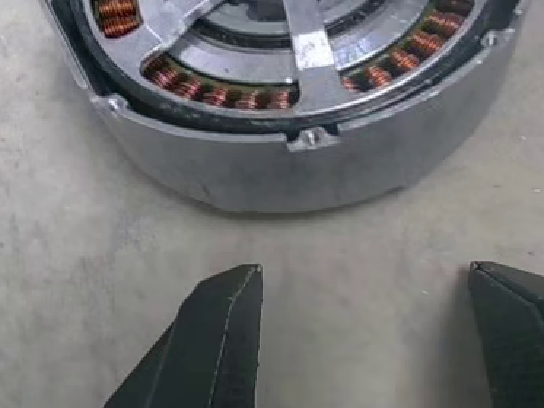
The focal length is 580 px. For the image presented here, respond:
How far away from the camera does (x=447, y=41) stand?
0.315 ft

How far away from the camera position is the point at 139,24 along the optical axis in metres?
0.108

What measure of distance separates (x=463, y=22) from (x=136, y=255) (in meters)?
0.074

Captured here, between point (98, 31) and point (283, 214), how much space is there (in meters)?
0.048

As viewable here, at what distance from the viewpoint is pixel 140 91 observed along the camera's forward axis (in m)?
0.099

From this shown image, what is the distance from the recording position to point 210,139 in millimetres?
90

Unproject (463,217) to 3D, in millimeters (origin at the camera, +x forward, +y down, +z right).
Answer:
(107, 3, 36)

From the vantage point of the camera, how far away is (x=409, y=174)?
0.348 feet

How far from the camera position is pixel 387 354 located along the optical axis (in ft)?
0.317

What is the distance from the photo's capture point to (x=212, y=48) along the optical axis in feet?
0.338

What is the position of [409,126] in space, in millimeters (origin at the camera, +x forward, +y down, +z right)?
(93, -13, 22)

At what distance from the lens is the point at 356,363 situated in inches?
3.80

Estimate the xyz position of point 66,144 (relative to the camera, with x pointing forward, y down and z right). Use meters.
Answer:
(0.131, -0.013, -0.045)

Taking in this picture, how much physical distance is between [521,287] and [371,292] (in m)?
0.026

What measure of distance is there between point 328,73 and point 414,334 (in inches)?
1.83

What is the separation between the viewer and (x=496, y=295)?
93 millimetres

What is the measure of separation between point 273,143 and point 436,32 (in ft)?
0.120
